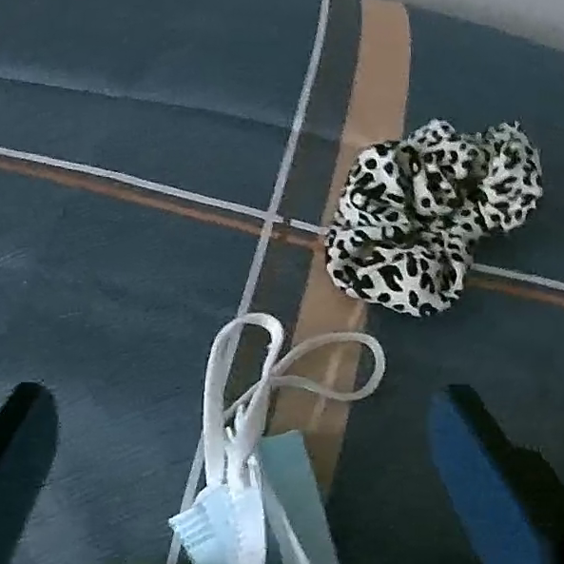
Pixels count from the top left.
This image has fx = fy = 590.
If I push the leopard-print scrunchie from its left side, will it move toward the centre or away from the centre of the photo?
Away from the centre
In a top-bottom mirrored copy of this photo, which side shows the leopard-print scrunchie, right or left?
Right
